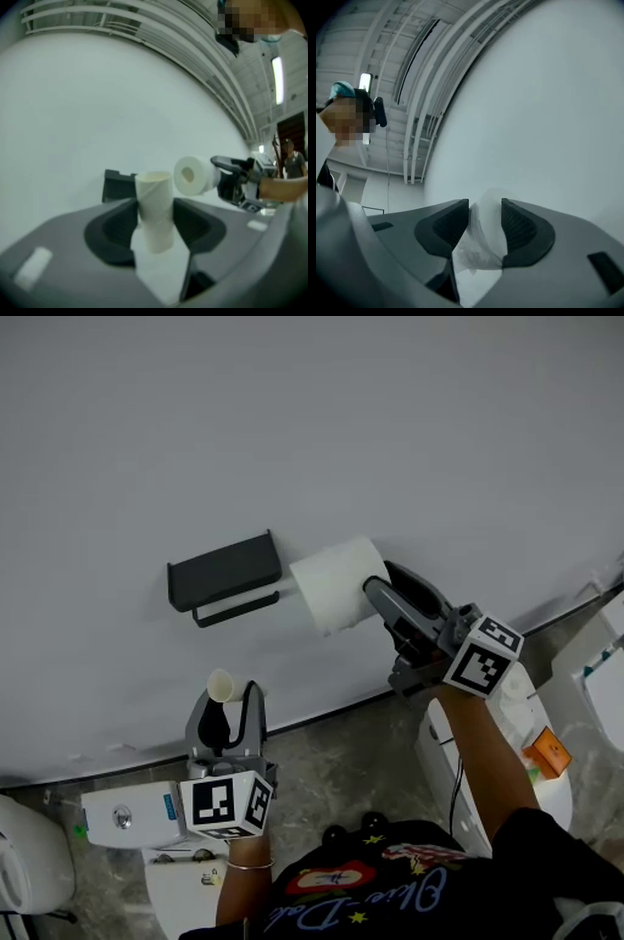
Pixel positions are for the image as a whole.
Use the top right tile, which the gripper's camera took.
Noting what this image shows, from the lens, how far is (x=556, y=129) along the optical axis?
168mm

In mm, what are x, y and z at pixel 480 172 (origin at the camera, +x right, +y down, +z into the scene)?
(46, 85, 401)

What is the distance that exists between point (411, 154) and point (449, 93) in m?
1.32

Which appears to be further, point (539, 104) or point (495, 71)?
point (495, 71)

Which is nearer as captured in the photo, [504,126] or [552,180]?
[552,180]

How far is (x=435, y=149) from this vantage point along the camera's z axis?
1.49 meters

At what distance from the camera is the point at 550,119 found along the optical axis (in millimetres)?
183

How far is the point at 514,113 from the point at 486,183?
29.9 cm

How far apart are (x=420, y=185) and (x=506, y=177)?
2.52 meters

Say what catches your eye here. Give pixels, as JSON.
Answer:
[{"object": "soft roll", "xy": [486, 231]}]

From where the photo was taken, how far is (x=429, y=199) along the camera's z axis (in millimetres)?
1416

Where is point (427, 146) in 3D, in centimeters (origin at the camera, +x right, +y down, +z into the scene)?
(-94.5, -14.8, 194.4)

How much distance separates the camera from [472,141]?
0.52 meters

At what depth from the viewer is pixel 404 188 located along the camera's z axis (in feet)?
6.30

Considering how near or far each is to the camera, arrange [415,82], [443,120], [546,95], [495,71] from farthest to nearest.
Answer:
[443,120]
[415,82]
[495,71]
[546,95]

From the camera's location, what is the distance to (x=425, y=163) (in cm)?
183.7

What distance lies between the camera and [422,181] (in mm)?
2312

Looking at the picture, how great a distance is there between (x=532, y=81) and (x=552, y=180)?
0.36 meters
